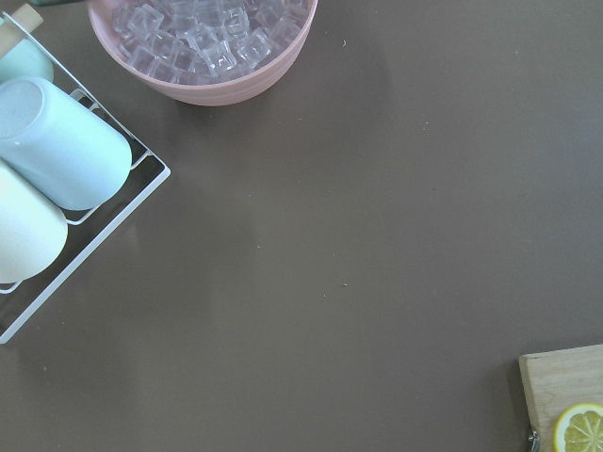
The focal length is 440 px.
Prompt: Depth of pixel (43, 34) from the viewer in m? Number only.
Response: 0.475

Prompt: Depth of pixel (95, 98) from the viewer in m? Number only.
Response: 0.433

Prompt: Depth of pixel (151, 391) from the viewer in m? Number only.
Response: 0.397

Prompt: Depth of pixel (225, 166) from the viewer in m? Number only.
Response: 0.441

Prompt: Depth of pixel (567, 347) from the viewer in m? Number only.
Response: 0.400

